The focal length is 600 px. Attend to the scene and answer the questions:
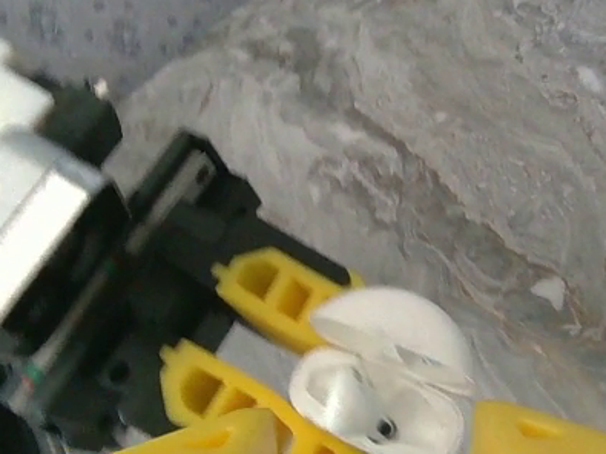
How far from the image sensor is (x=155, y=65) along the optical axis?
2.457 ft

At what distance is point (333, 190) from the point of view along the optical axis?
46.5 cm

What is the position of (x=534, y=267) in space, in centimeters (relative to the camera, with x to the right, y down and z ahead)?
(14.0, 2.5, 35.1)

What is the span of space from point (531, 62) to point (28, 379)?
0.414 m

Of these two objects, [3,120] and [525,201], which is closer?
[3,120]

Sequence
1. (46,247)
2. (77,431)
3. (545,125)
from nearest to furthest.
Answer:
(46,247)
(77,431)
(545,125)

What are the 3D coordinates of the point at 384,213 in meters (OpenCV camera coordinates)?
(0.059, -0.010, 0.429)

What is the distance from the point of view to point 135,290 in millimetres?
183

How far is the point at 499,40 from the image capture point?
1.584 ft

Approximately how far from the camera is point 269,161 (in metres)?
0.521

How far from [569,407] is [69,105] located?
270mm

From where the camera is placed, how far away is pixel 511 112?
0.430m

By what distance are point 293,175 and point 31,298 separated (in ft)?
1.192

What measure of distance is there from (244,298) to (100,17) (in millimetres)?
607

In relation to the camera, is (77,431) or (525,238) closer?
(77,431)

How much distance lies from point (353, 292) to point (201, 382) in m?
0.052

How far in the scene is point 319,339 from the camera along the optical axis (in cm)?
17.2

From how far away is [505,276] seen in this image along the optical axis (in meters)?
0.357

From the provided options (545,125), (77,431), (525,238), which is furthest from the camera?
(545,125)

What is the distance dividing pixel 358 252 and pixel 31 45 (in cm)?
46.3

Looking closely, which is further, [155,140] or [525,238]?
[155,140]

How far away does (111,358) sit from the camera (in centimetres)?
17.8

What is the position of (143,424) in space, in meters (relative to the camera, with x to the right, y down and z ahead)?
(-0.043, 0.053, 0.170)
